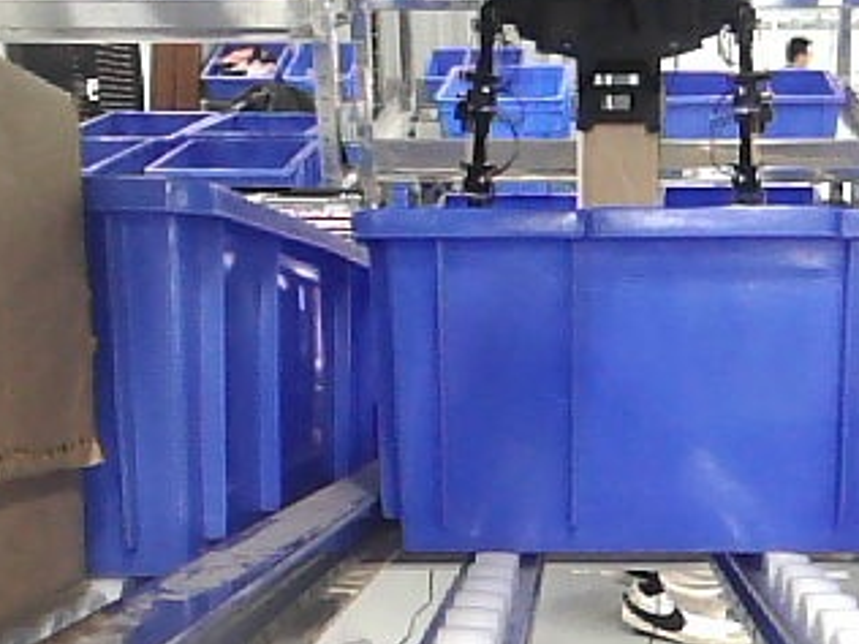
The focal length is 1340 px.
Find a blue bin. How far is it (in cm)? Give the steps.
Position in the image: (710, 376)
Opposite edges: (712, 207), (712, 552)
Size in the image = 552 - 207 = 345 px
Real size ≈ 17.5 cm
Depth = focal length × real size / size in the image = 1340 × 17.5 / 345 = 68.0 cm
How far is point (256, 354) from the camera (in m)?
0.678
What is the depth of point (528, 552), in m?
0.711
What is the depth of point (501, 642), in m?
0.535
